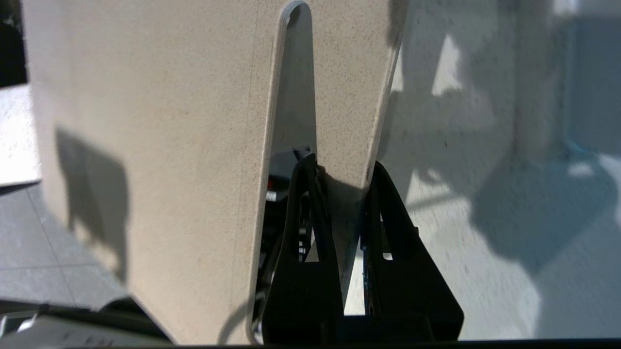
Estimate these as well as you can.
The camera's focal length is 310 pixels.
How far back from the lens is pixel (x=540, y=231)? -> 261 mm.
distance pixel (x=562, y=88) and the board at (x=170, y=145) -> 231 mm.
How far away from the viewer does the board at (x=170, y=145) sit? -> 169 mm.
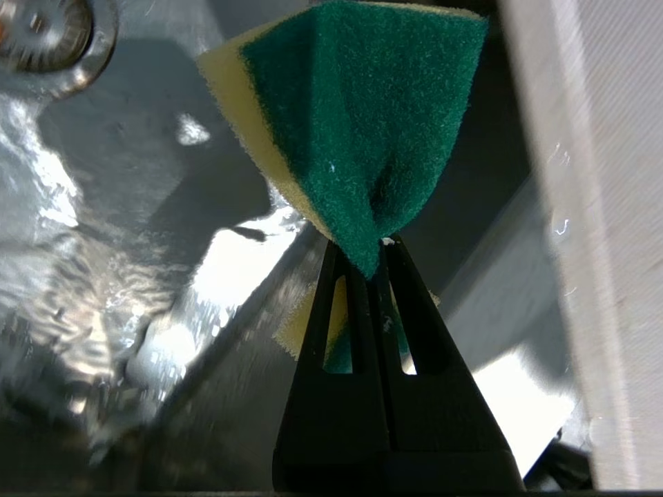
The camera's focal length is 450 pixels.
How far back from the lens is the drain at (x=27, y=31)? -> 326 mm.
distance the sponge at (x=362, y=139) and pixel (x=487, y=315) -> 161 mm.
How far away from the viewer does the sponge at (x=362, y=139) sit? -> 90 mm.
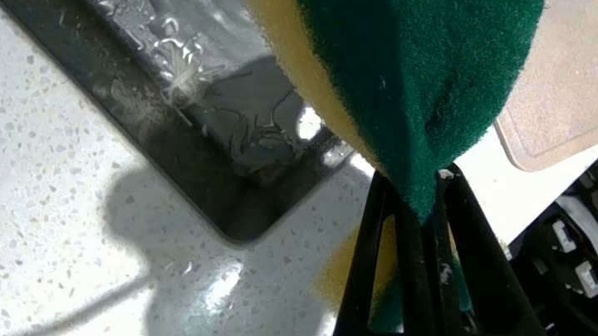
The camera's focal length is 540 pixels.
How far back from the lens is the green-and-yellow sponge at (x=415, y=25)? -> 73 mm.
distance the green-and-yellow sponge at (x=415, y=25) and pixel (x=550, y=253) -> 1013 mm.
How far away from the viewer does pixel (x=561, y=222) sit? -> 959 mm.
